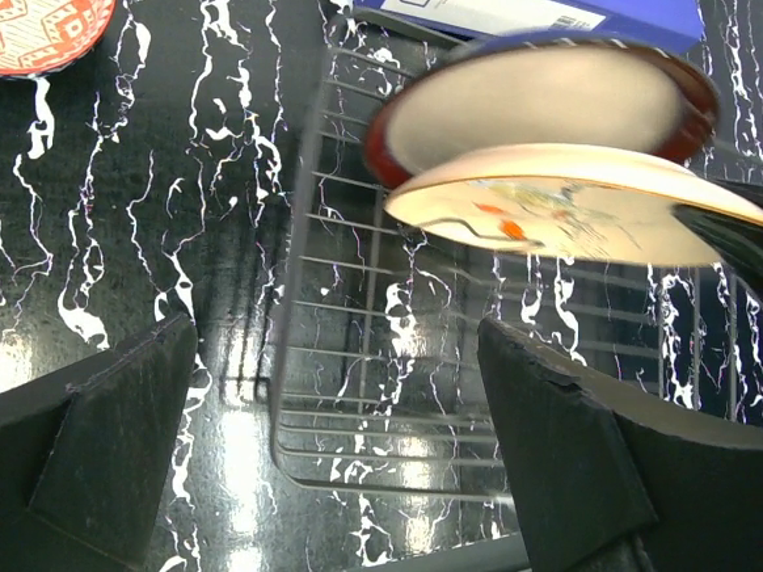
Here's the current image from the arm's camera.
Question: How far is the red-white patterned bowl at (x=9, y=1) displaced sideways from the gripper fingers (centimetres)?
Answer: Left: 20.0 centimeters

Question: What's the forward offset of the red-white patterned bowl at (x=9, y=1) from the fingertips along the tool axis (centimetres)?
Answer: Around 23.0 centimeters

